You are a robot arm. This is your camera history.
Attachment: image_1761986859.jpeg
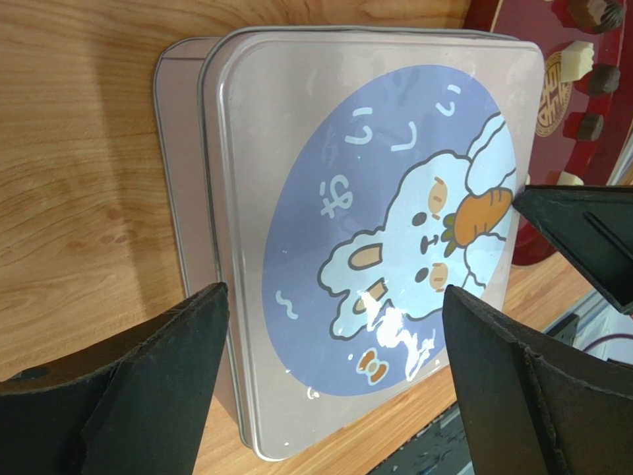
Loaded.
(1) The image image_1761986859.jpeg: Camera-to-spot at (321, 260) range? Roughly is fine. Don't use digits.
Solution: Seventeen centimetres.
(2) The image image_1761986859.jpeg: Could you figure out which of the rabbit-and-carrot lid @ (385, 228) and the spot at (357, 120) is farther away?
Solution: The rabbit-and-carrot lid @ (385, 228).
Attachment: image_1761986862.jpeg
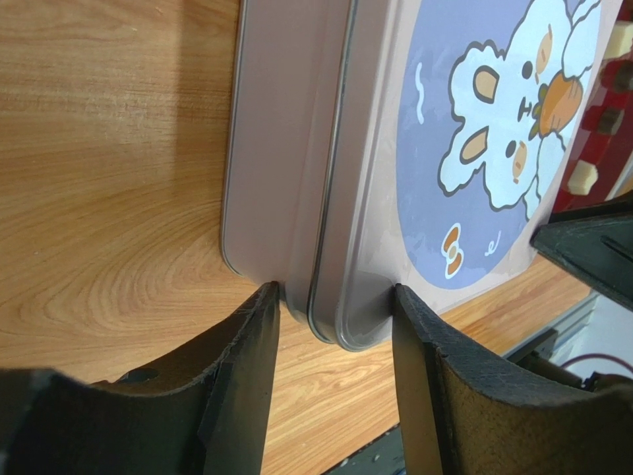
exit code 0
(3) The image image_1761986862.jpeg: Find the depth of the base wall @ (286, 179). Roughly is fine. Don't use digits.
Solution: Thirteen centimetres.
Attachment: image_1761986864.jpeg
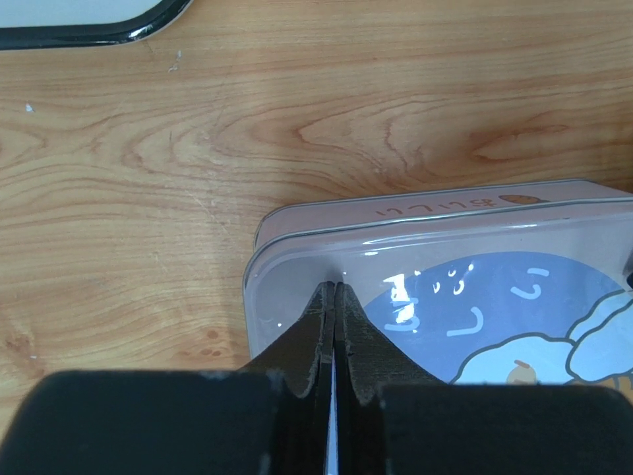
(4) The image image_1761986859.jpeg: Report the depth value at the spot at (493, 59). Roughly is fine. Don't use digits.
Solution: Nineteen centimetres.
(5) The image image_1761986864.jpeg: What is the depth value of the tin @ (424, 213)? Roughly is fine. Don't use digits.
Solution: Sixteen centimetres.
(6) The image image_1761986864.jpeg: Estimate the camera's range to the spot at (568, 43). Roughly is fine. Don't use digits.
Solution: Nineteen centimetres.
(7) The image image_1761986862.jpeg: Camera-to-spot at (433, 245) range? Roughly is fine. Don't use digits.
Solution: Fifteen centimetres.
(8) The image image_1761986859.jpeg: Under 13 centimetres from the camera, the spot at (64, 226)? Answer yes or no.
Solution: No.
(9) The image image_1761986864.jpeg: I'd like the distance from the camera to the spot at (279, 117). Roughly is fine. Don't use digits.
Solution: Nineteen centimetres.
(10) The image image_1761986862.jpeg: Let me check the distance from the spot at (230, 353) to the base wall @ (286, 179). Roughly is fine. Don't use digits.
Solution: Six centimetres.
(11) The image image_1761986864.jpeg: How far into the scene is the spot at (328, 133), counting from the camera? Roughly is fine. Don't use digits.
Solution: Nineteen centimetres.
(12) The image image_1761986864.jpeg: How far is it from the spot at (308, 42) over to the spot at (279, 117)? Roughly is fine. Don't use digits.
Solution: Three centimetres.
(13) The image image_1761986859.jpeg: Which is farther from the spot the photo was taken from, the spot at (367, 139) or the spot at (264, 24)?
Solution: The spot at (264, 24).
